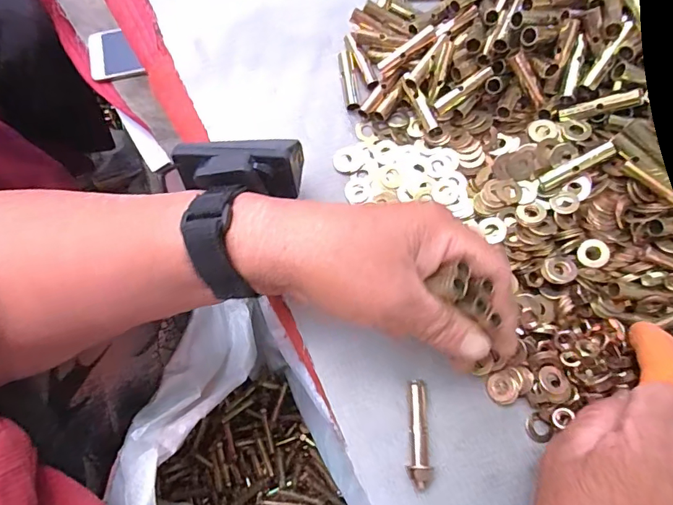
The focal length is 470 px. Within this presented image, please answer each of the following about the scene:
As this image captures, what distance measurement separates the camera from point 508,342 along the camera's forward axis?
23.4cm

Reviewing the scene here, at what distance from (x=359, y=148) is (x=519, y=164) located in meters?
0.103

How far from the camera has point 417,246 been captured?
8.43 inches

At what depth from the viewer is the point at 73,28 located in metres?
0.588

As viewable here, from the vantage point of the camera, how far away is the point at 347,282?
0.682 ft

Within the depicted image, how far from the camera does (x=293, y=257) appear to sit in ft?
0.689

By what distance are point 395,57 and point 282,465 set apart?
1.529 ft

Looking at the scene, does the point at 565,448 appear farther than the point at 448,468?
No

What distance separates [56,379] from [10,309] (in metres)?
0.091

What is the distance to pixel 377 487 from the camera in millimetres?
262

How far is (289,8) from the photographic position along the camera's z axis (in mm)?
345

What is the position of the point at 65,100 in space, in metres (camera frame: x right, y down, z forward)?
(-0.356, -0.199, 0.610)

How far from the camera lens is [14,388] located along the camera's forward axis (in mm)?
307

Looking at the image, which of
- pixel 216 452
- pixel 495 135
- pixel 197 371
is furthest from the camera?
pixel 216 452

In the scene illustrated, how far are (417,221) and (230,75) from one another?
0.199m

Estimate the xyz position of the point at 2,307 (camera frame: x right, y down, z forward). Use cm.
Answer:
(-17.9, 3.0, 24.9)

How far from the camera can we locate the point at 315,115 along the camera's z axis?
1.066ft

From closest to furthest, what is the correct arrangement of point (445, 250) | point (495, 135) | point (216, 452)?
point (445, 250) < point (495, 135) < point (216, 452)

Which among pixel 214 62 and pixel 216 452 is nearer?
pixel 214 62

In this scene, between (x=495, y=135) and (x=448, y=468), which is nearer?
(x=448, y=468)

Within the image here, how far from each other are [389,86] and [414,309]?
7.00 inches

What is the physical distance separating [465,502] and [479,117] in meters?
0.236

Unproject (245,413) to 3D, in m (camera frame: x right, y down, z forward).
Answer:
(-0.115, 0.203, 0.588)
